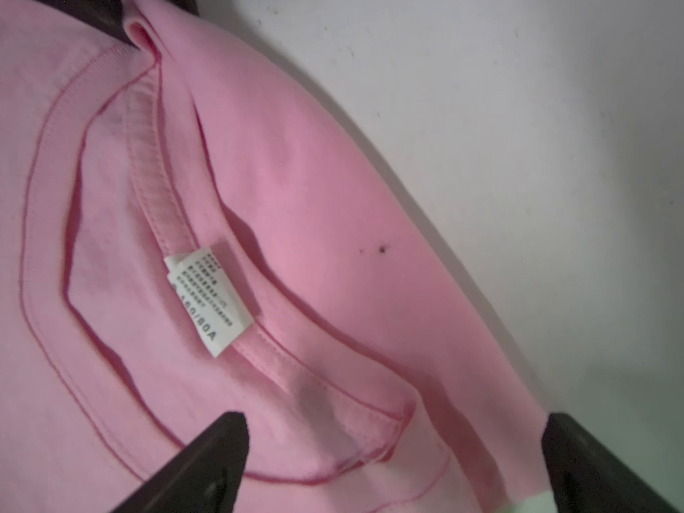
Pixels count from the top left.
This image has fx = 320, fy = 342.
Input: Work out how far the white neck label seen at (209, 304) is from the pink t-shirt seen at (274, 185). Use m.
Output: 0.045 m
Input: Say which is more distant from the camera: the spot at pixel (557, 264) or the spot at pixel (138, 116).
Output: the spot at pixel (138, 116)
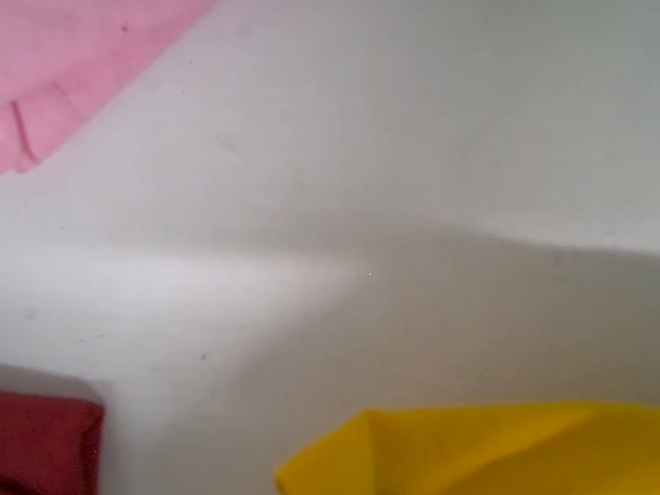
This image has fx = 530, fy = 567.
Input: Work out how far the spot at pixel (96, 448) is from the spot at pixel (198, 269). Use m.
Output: 0.060 m
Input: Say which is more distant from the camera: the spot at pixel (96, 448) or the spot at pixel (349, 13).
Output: the spot at pixel (96, 448)
